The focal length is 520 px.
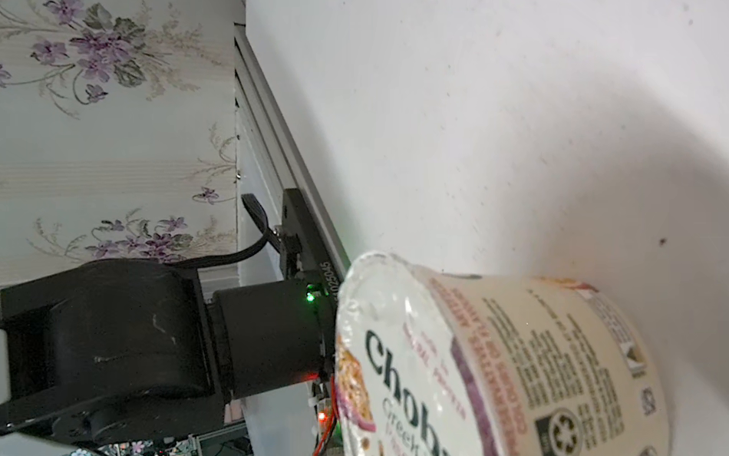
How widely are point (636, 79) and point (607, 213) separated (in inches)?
1.16

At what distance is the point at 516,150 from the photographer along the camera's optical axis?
0.485ft

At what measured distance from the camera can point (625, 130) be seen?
0.11 metres

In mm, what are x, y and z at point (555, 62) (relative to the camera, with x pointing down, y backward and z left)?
(-40, -129, -50)

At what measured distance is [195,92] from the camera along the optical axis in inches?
22.83

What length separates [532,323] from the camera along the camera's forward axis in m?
0.10

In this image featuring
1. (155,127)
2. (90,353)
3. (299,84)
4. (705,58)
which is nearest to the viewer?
(705,58)

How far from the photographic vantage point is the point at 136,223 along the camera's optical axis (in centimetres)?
64.7

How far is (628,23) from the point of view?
0.11 m

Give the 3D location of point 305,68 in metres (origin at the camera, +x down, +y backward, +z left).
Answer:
(-0.088, -0.337, 0.030)

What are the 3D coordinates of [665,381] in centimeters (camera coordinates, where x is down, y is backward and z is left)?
(3.3, -10.5, -7.0)

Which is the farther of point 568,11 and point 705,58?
point 568,11

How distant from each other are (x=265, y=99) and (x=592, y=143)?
0.36 m

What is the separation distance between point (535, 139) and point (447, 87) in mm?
51

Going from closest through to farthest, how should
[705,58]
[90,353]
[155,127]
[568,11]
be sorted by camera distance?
[705,58], [568,11], [90,353], [155,127]

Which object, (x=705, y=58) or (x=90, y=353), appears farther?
(x=90, y=353)

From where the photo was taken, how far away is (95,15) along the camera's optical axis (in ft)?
1.71

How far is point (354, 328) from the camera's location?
0.13m

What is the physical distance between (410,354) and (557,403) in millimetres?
32

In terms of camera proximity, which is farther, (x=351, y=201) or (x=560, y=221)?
(x=351, y=201)

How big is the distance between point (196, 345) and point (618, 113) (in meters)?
0.26

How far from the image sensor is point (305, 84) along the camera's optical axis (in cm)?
34.1

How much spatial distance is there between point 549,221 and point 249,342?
222mm
